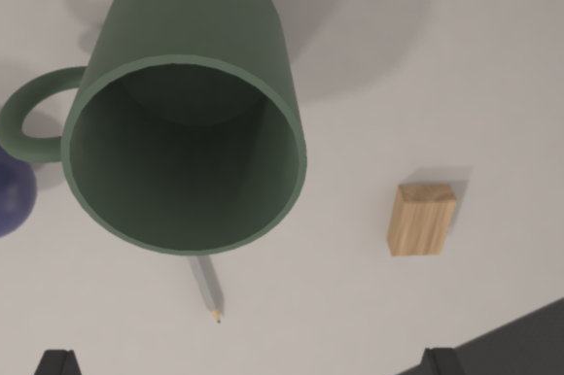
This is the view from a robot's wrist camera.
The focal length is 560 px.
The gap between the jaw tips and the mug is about 8.3 inches.
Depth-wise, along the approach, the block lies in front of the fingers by 7.7 inches.
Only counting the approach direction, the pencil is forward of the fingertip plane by 7.9 inches.
